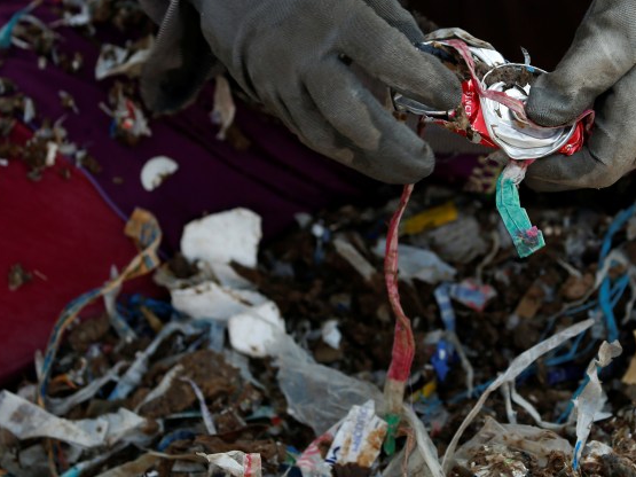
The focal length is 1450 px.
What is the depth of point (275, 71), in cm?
73.5
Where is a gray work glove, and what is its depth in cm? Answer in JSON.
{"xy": [316, 39], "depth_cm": 72.6}
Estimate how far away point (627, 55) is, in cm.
73.4
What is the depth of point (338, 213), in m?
0.962
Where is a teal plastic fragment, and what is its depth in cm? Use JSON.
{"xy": [516, 212], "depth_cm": 74.0}
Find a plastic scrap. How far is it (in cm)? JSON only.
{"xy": [402, 319], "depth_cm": 77.8}
